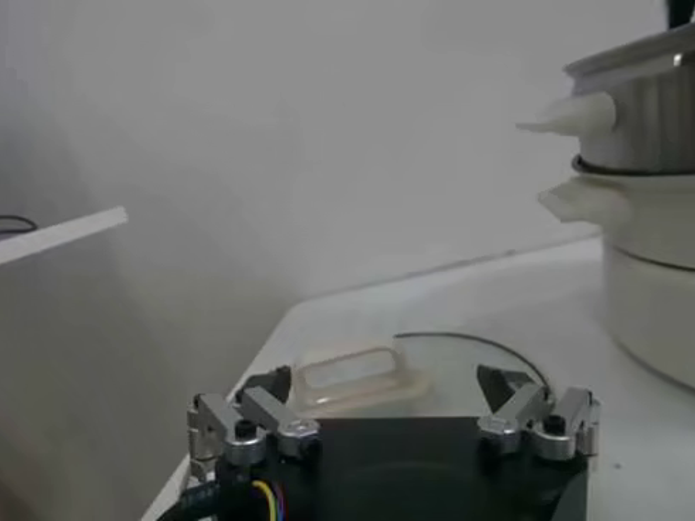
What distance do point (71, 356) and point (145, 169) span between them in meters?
0.366

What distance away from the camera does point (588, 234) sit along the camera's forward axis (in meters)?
0.622

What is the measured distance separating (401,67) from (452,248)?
0.252m

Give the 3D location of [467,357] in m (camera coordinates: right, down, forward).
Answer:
(0.108, 0.087, 0.414)

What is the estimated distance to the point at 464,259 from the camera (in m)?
0.661

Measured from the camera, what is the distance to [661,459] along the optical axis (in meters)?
0.252

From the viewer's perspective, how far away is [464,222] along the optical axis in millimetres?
645

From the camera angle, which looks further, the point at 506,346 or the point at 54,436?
the point at 54,436

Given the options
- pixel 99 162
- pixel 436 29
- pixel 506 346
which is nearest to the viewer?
pixel 506 346

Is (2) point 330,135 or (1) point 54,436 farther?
(1) point 54,436

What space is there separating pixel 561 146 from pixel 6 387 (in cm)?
100.0

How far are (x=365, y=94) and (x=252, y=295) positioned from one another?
13.35 inches

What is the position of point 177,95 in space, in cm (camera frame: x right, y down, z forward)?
(-23.3, -22.6, 64.6)

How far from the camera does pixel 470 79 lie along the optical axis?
0.588 m

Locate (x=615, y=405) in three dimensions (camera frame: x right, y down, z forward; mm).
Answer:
(179, 97, 303)

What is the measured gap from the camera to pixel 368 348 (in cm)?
33.7

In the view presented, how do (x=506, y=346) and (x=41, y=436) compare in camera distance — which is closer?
(x=506, y=346)

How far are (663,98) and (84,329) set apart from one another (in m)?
0.839

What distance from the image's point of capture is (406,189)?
0.642 metres

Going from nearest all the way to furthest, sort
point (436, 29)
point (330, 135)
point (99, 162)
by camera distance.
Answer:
point (436, 29)
point (330, 135)
point (99, 162)

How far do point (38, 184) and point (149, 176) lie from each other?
0.181 m

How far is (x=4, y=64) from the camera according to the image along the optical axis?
2.185 ft

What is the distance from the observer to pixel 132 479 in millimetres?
875
